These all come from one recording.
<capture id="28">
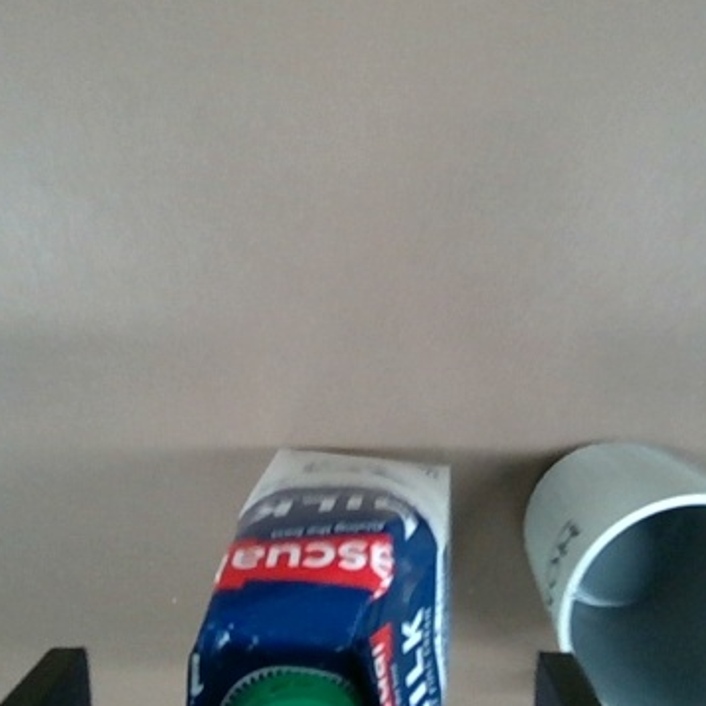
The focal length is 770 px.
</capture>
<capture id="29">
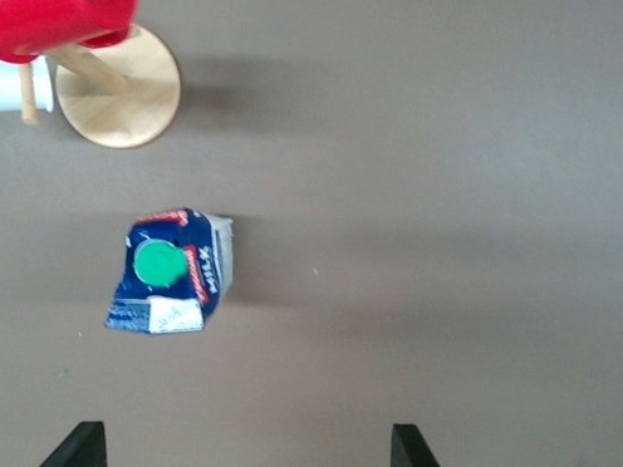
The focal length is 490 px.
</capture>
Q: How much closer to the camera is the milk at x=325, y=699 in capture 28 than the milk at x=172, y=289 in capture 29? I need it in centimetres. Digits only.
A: 19.1
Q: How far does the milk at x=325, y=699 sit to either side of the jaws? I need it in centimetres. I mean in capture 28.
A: right 0.3
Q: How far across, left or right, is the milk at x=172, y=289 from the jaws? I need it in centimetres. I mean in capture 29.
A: left 6.5
